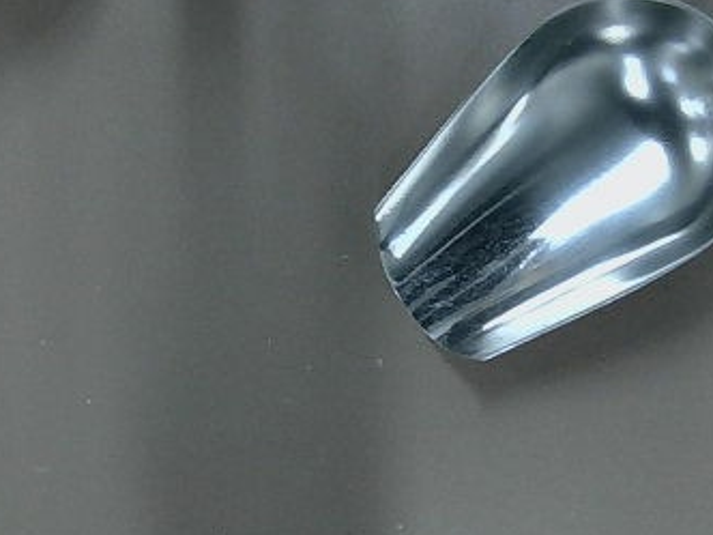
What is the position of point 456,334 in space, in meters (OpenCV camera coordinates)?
(0.036, 0.024, 0.360)

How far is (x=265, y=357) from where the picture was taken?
0.39m

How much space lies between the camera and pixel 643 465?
1.171 feet

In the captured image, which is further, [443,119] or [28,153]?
[28,153]

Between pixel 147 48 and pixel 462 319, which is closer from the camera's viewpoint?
pixel 462 319

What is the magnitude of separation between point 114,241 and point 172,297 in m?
0.03

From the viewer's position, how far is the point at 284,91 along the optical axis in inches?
15.72

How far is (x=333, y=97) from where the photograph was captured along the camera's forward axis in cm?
39.5

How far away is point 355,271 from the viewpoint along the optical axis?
38.5 centimetres

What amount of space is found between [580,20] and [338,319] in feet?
0.46

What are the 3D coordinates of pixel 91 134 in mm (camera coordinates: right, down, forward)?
(-104, -52, 410)

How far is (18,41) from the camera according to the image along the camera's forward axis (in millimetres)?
420

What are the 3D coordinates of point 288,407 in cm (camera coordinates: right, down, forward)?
(-2.6, 5.4, 38.2)

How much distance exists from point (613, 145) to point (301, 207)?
0.400 feet

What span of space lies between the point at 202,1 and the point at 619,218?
0.616 feet

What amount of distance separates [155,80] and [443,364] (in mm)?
160

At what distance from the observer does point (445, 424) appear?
37.1 centimetres

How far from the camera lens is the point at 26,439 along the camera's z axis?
0.40m

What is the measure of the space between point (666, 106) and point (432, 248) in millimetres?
96

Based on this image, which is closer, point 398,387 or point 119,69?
point 398,387

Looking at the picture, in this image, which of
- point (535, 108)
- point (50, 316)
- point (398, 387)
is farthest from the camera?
point (50, 316)

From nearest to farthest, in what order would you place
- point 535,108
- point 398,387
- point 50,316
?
point 535,108 < point 398,387 < point 50,316

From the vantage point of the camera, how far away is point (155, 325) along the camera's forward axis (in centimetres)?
39.5
